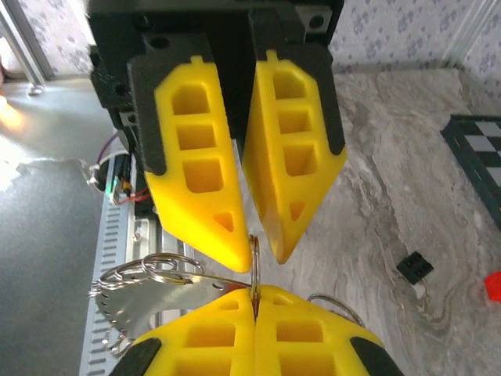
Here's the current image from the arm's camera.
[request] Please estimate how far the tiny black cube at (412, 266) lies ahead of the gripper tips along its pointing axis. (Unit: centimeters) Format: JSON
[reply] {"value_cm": 25.4}
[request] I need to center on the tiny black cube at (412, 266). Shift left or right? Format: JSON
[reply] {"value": "right"}
